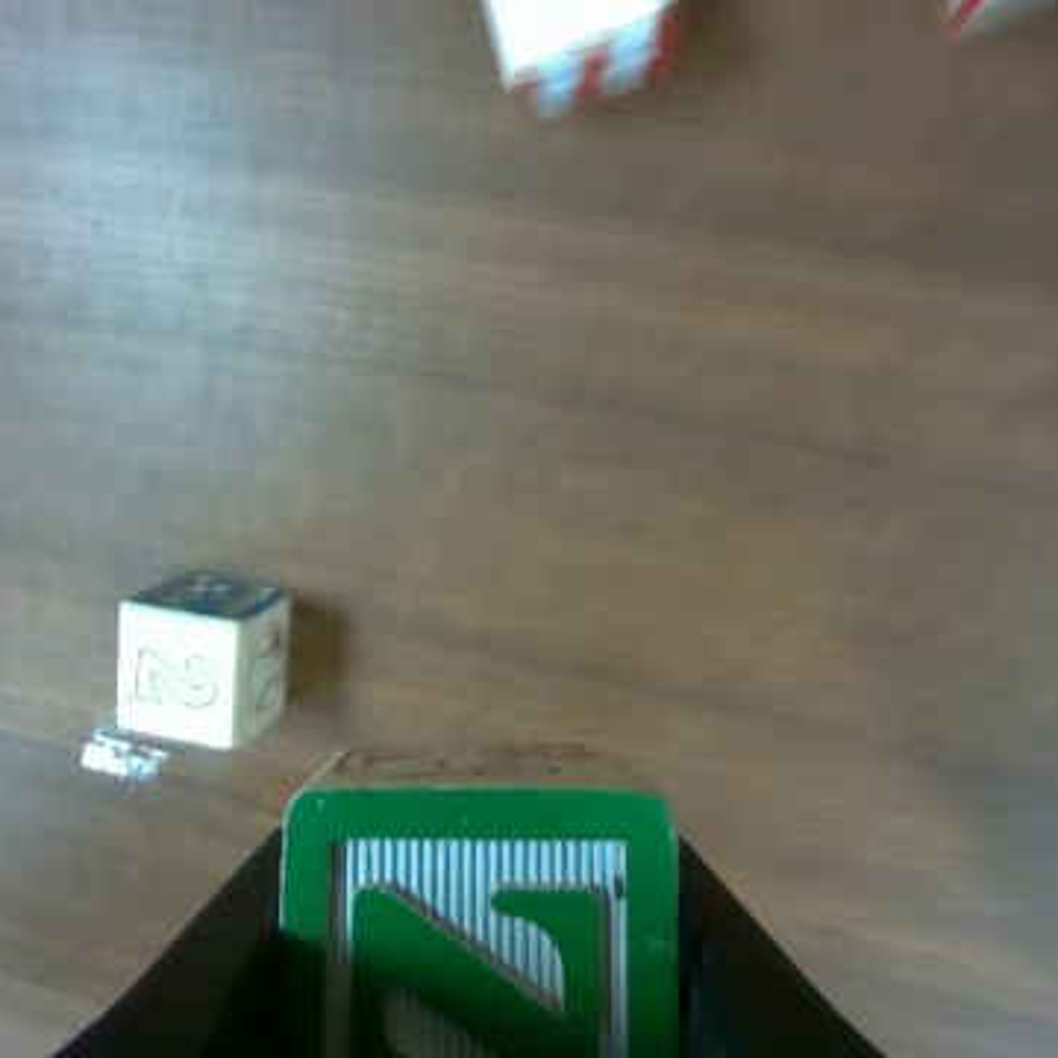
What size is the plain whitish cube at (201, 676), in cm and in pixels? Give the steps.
Actual span ≈ 4.1 cm
Edges: (198, 744), (207, 573)
Span in pixels = √((207 - 198)² + (744 - 573)²) = 171 px
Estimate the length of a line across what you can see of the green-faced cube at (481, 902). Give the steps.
Actual span ≈ 3.1 cm
Edges: (283, 902), (674, 902)
Span in pixels = 674 - 283 = 391 px
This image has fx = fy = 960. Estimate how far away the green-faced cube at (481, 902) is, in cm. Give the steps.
Depth = focal length · actual span / span in pixels = 960 · 3.1 / 391 = 7.6 cm
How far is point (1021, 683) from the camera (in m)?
0.201
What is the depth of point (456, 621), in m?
0.225
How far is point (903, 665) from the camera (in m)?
0.205
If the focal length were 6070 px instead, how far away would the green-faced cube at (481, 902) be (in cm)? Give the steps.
Depth = focal length · actual span / span in pixels = 6070 · 3.1 / 391 = 48.1 cm
